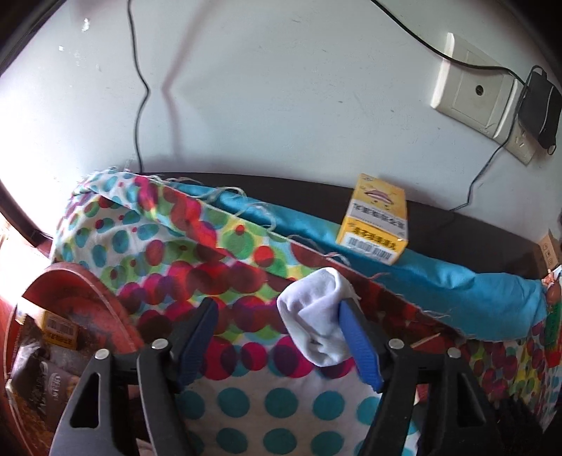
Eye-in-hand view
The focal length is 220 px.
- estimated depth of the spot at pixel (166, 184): 189 mm
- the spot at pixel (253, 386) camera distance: 127 mm
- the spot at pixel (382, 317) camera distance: 150 mm
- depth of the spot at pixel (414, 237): 193 mm
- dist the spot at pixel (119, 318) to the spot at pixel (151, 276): 61 mm
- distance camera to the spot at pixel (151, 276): 172 mm
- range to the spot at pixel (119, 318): 116 mm
